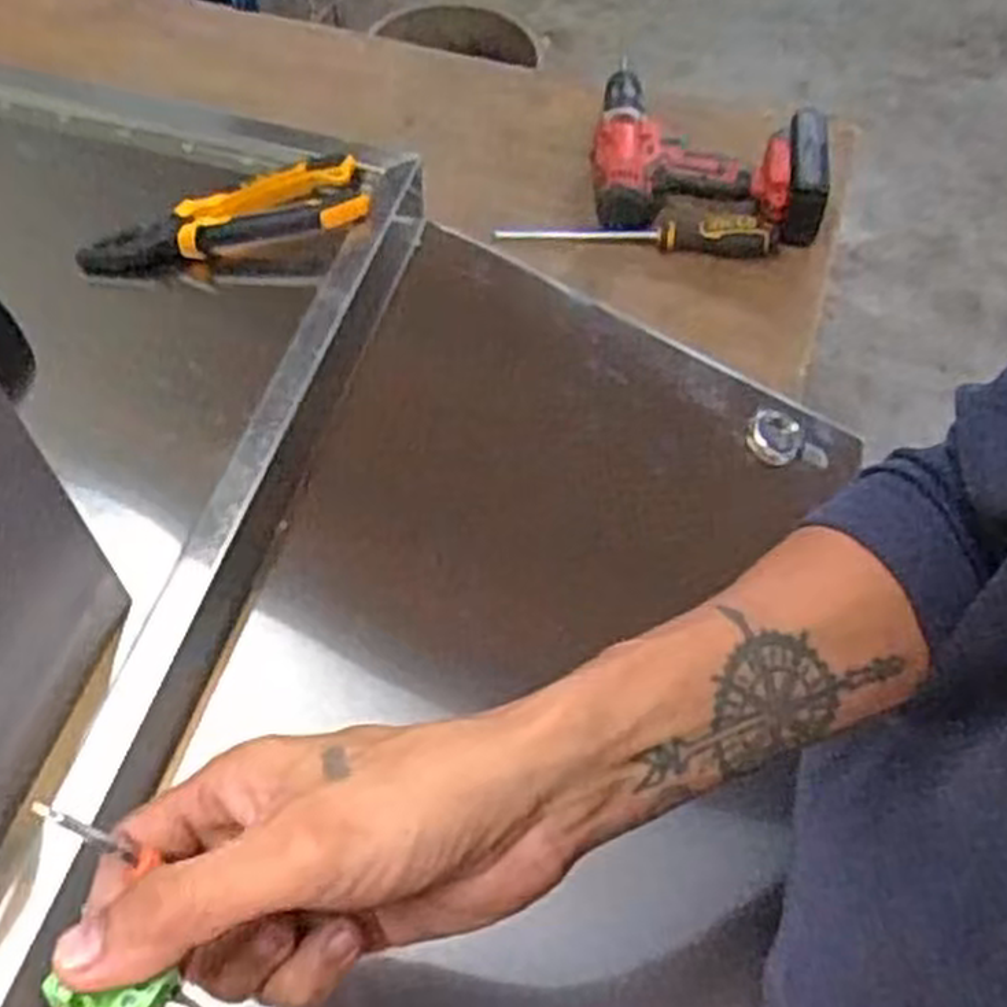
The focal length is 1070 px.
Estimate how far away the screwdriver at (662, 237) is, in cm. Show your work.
Edges: (495, 229), (777, 246)
Physical size across the line of sight ≈ 25.5 cm
Apparent size = √((777 − 495)² + (246 − 229)²) = 283 px
Distance = focal length × physical size / apparent size = 1070 × 25.5 / 283 = 96.4 cm
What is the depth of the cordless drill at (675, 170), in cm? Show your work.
Edges: (593, 140), (829, 196)
Physical size across the line of sight ≈ 22.4 cm
Apparent size = √((829 − 593)² + (196 − 140)²) = 243 px
Distance = focal length × physical size / apparent size = 1070 × 22.4 / 243 = 98.6 cm
